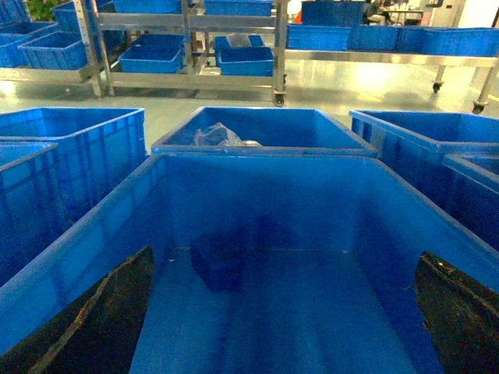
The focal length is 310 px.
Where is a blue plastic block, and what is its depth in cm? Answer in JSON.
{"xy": [321, 134], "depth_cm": 80.6}
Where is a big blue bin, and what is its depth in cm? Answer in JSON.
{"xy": [297, 325], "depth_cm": 37.3}
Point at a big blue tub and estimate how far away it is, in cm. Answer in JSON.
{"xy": [413, 140], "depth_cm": 54.8}
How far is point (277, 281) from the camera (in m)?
0.440
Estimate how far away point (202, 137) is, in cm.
74.0
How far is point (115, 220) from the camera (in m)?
0.296
